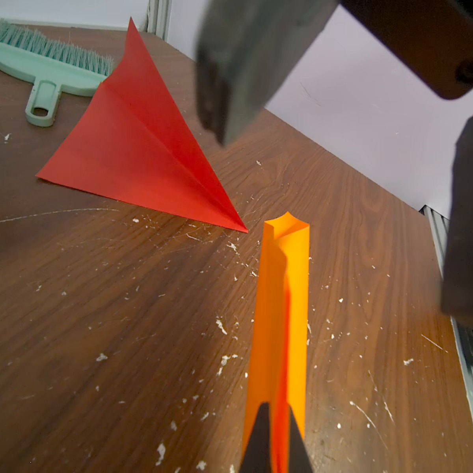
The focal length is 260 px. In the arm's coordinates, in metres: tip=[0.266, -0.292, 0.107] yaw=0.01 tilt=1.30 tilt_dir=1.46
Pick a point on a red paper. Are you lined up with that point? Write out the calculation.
Red paper: at (138, 139)
Spot straight below the gripper: (213, 463)
Offset right in the picture ≈ -0.134 m
Offset up in the picture ≈ 0.274 m
Picture right, in the arm's axes = (cos(yaw), sin(yaw)) = (cos(0.01), sin(0.01)) = (1.000, 0.010)
Picture up, in the arm's axes = (-sin(yaw), cos(yaw)) = (-0.010, 1.000)
Move = offset right * picture right + offset up * picture up = -0.134 * (1.000, 0.010) + 0.274 * (-0.010, 1.000) = (-0.137, 0.273) m
Goal = tip + move = (0.266, -0.292) + (-0.137, 0.273) = (0.129, -0.019) m
Distance to move = sqrt((-0.137)^2 + 0.273^2) = 0.305 m
Lined up (within 0.02 m)? 0.305 >= 0.02, so no
